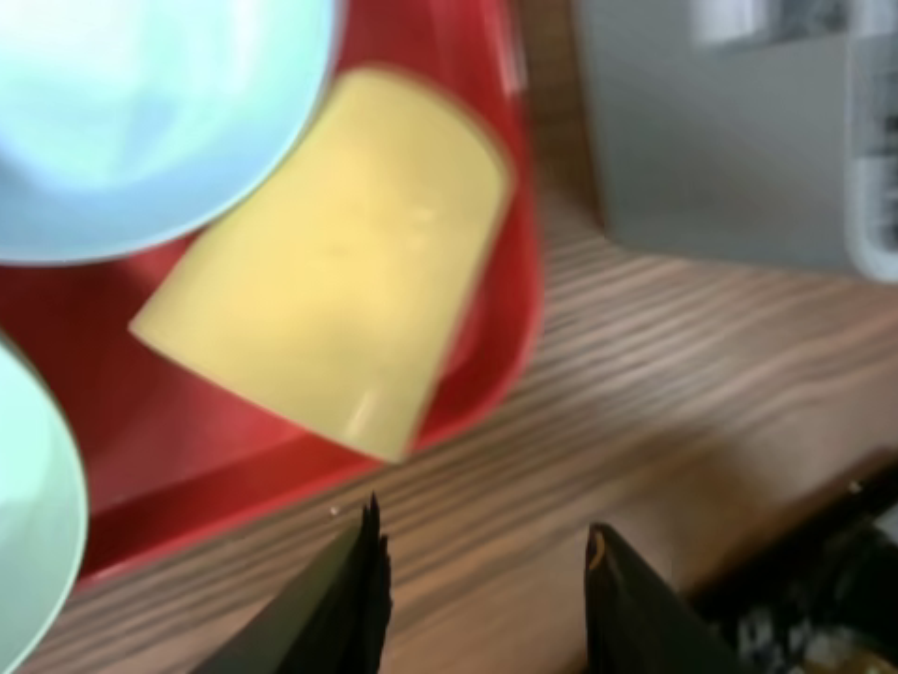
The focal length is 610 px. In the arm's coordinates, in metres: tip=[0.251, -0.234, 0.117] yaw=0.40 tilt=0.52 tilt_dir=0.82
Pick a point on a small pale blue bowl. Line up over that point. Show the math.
Small pale blue bowl: pixel (92, 94)
Where the gripper would land: (312, 357)
Offset right in the picture ≈ -0.052 m
Offset up in the picture ≈ 0.077 m
Picture right, in the arm's axes = (cos(yaw), sin(yaw)) = (cos(0.40), sin(0.40)) = (0.921, 0.389)
Picture up, in the arm's axes = (-sin(yaw), cos(yaw)) = (-0.389, 0.921)
Move = offset right × picture right + offset up × picture up = -0.052 × (0.921, 0.389) + 0.077 × (-0.389, 0.921) = (-0.078, 0.051) m
Target = tip + move = (0.251, -0.234) + (-0.078, 0.051) = (0.173, -0.183) m
Distance to move = √((-0.078)² + 0.051²) = 0.093 m
Lined up before the move (within 0.02 m)? 0.093 ≥ 0.02, so no
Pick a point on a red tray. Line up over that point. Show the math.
Red tray: pixel (223, 504)
Where the gripper would land: (312, 357)
Offset right in the picture ≈ -0.031 m
Offset up in the picture ≈ -0.041 m
Picture right, in the arm's axes = (cos(yaw), sin(yaw)) = (cos(0.40), sin(0.40)) = (0.921, 0.389)
Picture up, in the arm's axes = (-sin(yaw), cos(yaw)) = (-0.389, 0.921)
Move = offset right × picture right + offset up × picture up = -0.031 × (0.921, 0.389) + (-0.041) × (-0.389, 0.921) = (-0.013, -0.050) m
Target = tip + move = (0.251, -0.234) + (-0.013, -0.050) = (0.238, -0.284) m
Distance to move = √((-0.013)² + (-0.050)²) = 0.052 m
Lined up before the move (within 0.02 m)? 0.052 ≥ 0.02, so no
